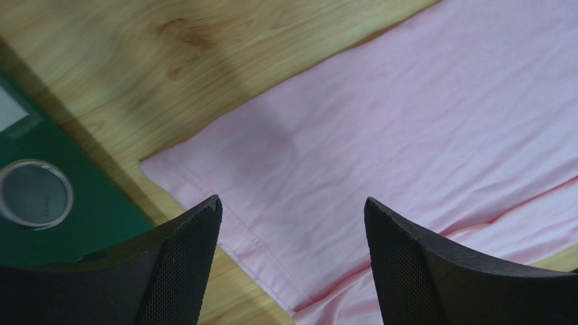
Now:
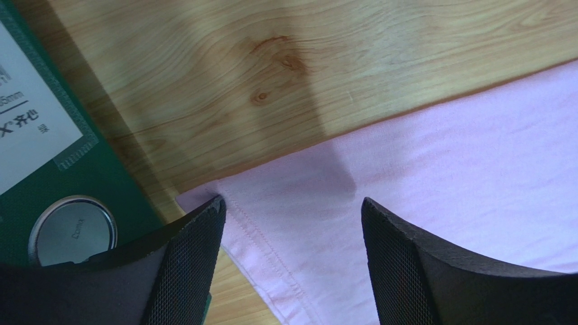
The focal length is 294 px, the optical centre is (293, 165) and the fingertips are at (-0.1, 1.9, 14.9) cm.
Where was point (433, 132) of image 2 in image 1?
[335, 81]
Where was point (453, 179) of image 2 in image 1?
[365, 121]
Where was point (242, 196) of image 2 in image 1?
[193, 162]
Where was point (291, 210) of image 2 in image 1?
[237, 168]
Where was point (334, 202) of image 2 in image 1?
[272, 157]
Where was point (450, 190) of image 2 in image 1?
[365, 132]
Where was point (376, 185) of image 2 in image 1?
[302, 135]
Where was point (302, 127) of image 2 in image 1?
[218, 92]
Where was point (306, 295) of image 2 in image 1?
[268, 249]
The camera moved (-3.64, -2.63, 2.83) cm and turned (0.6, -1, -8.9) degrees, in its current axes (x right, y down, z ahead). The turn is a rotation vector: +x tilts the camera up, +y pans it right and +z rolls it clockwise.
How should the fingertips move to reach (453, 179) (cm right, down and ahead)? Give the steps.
Same point in image 1: (365, 121)
Lens distortion: small
Without the rotation = (365, 121) rotated by (-0.6, 1, 8.9) degrees = (376, 136)
Shift in x = 376 - 453 = -77 px
Pixels from centre = 376 - 293 = 83 px
Depth = (focal length * move right - pixels from centre * move ahead) / shift = (294 * (-3.64) - 83 * 2.83) / (-77) = (-1070.16 - 234.89) / (-77) = -1305.05 / (-77) = 16.9 cm
Right of the camera = (x - centre x) * depth / focal length = (453 - 293) * 16.9 / 294 = 9.2 cm
Down from the camera = (y - centre y) * depth / focal length = (179 - 165) * 16.9 / 294 = 0.8 cm
From the fingertips = (right, down, depth) - fingertips = (9.2, 0.8, 16.9) - (-0.1, 1.9, 14.9) = (9.3, -1.1, 2.0) cm
Between the fingers? no
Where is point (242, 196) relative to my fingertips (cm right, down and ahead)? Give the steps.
Same point in image 1: (193, 162)
Lens distortion: small
Without the rotation = (193, 162) rotated by (-0.6, 1, 8.9) degrees = (200, 150)
Shift in y = 150 - 196 = -46 px
Pixels from centre = 150 - 165 = -15 px
Depth = (focal length * move down - pixels from centre * move ahead) / shift = (294 * (-2.63) - (-15) * 2.83) / (-46) = (-773.22 - (-42.45)) / (-46) = -730.77 / (-46) = 15.9 cm
Right of the camera = (x - centre x) * depth / focal length = (242 - 293) * 15.9 / 294 = -2.8 cm
Down from the camera = (y - centre y) * depth / focal length = (196 - 165) * 15.9 / 294 = 1.7 cm
From the fingertips = (right, down, depth) - fingertips = (-2.8, 1.7, 15.9) - (-0.1, 1.9, 14.9) = (-2.7, -0.2, 1.0) cm
Between the fingers? maybe
